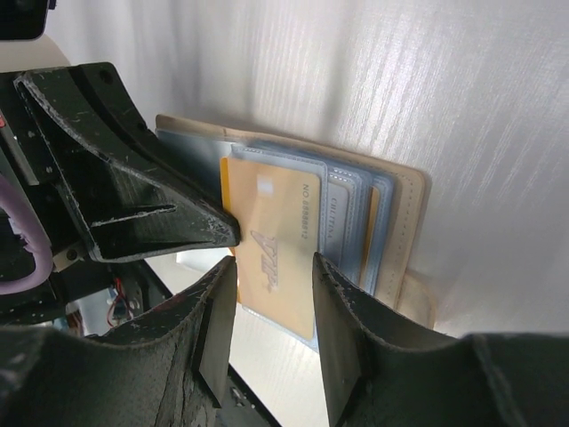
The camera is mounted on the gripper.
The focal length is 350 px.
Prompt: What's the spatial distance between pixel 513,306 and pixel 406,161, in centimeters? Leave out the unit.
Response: 5.9

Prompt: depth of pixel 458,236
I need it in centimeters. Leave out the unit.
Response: 11.9

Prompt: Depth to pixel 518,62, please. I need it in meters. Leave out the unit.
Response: 0.093

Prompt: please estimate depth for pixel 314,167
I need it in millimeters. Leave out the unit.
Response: 142

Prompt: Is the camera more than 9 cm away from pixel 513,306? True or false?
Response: True

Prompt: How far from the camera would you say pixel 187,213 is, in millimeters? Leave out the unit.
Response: 175

